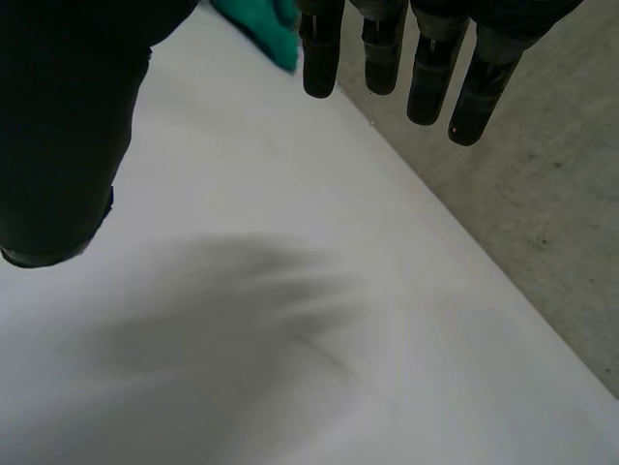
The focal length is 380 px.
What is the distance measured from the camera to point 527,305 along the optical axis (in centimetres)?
57.5

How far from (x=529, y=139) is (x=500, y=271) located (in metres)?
0.216

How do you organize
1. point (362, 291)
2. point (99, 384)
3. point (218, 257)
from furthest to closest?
point (362, 291) → point (218, 257) → point (99, 384)

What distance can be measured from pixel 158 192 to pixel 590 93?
0.624m

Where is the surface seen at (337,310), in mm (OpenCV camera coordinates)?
(21, 54, 255)

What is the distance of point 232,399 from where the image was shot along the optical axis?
166mm

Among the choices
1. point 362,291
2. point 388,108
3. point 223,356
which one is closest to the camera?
point 223,356

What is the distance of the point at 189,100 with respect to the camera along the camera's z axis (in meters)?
0.332

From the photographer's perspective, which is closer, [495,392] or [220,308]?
[220,308]

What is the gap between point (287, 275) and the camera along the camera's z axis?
24.9cm

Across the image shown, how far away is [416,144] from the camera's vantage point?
0.723 meters

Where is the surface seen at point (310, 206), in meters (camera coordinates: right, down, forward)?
(0.004, -0.020, 0.334)

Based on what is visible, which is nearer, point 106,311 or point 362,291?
point 106,311

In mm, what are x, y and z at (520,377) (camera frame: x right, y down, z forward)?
(207, 142, 364)

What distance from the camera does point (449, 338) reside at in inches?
12.77

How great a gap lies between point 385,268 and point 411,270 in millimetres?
46

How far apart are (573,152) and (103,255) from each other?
0.638m

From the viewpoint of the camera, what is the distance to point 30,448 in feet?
0.381

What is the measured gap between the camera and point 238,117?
0.370 m

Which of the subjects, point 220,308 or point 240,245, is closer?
point 220,308

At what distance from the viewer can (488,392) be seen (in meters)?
0.302

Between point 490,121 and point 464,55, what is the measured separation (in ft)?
0.426

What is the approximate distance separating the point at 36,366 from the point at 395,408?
7.17 inches
